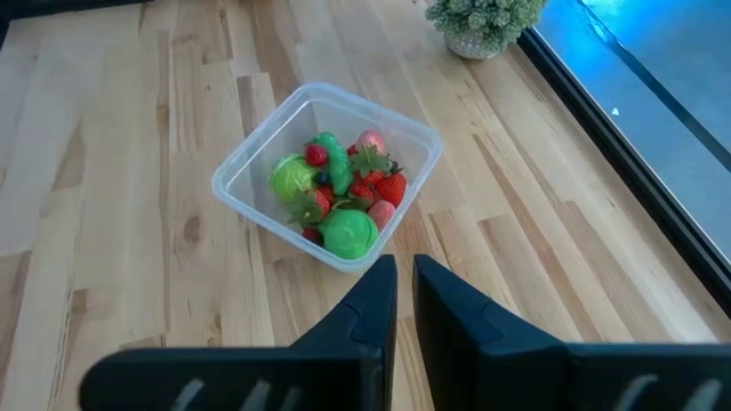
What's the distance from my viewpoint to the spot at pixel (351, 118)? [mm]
approx. 418 millimetres
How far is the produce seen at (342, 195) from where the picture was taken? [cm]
approx. 38.9 centimetres
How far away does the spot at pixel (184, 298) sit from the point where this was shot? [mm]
approx. 350 millimetres
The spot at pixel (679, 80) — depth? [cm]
approx. 183.6 centimetres
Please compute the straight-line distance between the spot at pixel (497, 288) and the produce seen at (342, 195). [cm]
approx. 18.1 centimetres
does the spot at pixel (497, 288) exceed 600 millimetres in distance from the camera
no
